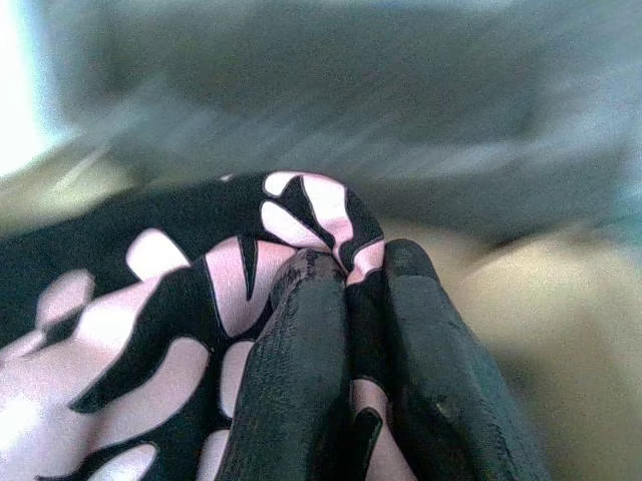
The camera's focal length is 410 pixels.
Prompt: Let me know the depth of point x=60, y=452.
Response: 7.0 centimeters

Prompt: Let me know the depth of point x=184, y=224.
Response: 10.2 centimeters

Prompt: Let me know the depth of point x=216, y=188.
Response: 10.4 centimeters

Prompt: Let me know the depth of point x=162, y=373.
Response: 8.0 centimeters

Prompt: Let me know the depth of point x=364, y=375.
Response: 6.1 centimeters

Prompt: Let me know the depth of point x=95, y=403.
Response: 7.5 centimeters

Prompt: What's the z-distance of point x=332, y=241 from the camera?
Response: 9.1 centimeters

